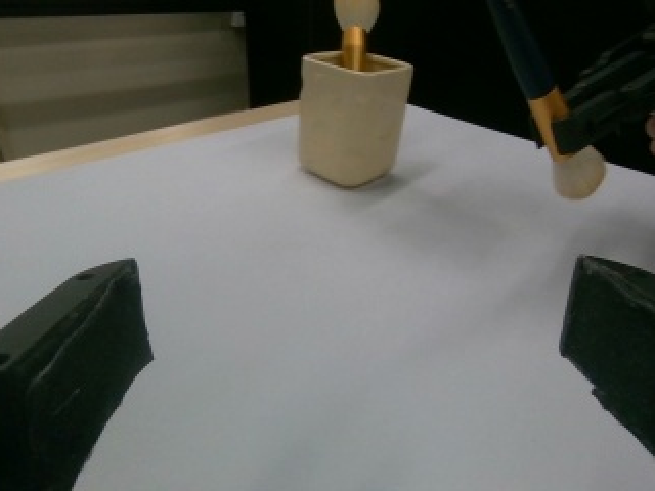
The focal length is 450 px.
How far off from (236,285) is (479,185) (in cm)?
29.3

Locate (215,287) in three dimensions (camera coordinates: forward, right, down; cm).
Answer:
(29.1, -7.4, 2.8)

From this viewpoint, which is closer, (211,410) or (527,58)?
(211,410)

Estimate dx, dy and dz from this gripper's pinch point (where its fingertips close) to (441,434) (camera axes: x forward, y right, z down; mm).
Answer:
(103, 50, 84)

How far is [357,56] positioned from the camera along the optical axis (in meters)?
0.42

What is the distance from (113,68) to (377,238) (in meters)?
1.46

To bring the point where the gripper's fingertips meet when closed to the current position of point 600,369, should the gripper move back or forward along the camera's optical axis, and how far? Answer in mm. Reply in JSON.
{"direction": "back", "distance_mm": 31}

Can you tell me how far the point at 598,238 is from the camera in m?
0.39

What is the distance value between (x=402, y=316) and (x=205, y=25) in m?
1.69

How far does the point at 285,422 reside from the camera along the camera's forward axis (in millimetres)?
213

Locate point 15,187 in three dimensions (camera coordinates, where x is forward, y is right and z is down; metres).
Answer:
(0.377, -0.275, -0.051)

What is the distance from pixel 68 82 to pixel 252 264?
1415 mm

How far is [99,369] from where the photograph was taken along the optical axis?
74 mm

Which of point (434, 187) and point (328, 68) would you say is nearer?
point (328, 68)

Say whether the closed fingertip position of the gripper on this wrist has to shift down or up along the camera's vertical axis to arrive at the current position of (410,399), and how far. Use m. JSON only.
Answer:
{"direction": "down", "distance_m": 0.073}

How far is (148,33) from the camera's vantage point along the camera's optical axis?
1490 millimetres

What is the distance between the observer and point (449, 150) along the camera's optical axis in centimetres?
54.3

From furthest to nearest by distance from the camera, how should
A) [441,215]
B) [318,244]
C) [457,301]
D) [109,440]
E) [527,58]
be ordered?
[441,215] > [318,244] > [457,301] > [527,58] > [109,440]

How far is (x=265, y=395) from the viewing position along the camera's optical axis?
0.22m

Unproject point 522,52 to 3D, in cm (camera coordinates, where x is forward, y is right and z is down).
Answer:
(25.3, 11.0, -10.9)

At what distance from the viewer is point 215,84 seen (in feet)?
5.86

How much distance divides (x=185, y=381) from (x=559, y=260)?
0.969ft

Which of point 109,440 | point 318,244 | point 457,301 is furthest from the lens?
point 318,244

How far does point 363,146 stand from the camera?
40.2 cm

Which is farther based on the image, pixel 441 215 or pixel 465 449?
pixel 441 215

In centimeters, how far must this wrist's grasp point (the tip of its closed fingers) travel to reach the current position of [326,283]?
19.4

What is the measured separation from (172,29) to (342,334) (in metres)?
1.62
